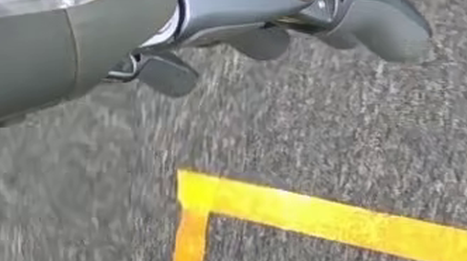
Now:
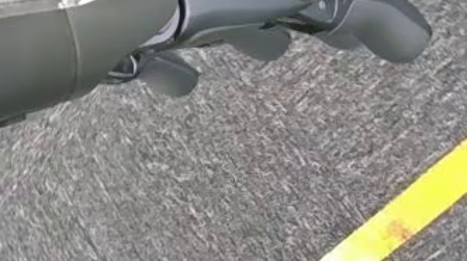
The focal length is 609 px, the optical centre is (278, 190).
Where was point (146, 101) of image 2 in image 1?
hidden
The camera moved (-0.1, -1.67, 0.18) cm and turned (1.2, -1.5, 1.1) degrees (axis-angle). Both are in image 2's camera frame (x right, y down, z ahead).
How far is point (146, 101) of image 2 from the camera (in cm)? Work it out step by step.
In image 1: hidden, so can't triangulate
Depth by eye: about 58.1 cm
